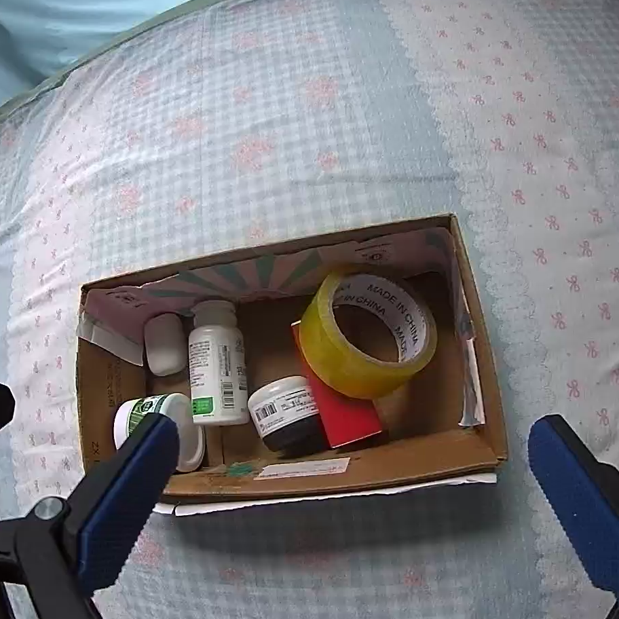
**Question:** Where would the white lid at (208, 312) land, top or bottom, once the image is given a quarter-turn counterclockwise?
**Answer:** Bottom

**Question:** To bring the white lid at (208, 312) horizontally closer to the tape roll at (351, 370), is moving it leftward in the image the wrong way?
**Answer:** Yes

**Question:** Where, right or left, would the cardboard box at (445, 419) be in a top-bottom flipped copy of the picture?
**Answer:** Right

